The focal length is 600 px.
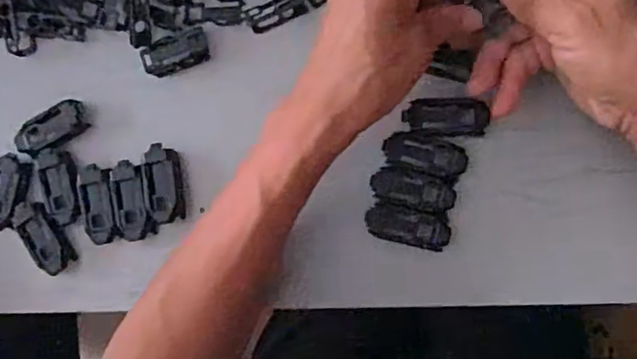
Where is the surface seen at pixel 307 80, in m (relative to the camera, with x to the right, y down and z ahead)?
(-0.005, -0.051, 0.310)

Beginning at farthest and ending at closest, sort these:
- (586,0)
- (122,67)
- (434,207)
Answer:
(122,67) → (434,207) → (586,0)

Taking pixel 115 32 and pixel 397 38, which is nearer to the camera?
pixel 397 38

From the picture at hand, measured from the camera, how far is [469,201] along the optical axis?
39.0 cm

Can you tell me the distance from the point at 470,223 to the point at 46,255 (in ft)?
0.91

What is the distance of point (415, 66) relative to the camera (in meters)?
0.31

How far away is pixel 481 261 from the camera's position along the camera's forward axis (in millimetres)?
393

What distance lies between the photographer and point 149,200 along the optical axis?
1.252ft

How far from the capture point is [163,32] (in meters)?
0.39

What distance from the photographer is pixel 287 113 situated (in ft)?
1.03

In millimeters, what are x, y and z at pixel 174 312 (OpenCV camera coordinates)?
(-76, 70, 315)

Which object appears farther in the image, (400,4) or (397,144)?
(397,144)

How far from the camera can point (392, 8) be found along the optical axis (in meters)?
0.29

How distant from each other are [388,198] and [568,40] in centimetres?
13.3

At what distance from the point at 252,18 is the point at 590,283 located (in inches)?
10.59

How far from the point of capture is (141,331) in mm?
318

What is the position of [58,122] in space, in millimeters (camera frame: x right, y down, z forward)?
(-170, -37, 393)

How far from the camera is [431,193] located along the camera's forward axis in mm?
361

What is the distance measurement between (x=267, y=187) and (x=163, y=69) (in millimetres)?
132

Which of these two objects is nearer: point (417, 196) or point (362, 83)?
point (362, 83)

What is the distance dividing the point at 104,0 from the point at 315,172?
19.7 cm

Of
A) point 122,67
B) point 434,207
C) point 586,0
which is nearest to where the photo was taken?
point 586,0

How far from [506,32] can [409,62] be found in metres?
0.07
